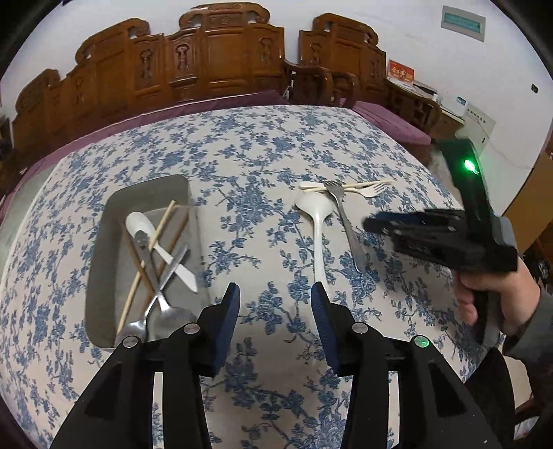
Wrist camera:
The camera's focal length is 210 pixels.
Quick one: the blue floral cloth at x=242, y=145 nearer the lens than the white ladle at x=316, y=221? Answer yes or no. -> No
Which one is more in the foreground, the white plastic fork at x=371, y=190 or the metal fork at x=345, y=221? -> The metal fork
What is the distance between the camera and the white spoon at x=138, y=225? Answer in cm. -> Approx. 23.6 centimeters
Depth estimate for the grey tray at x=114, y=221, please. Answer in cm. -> Approx. 22.6 centimeters
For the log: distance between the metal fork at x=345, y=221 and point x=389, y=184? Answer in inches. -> Approx. 6.5 inches
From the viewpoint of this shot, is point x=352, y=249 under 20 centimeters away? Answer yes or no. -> No
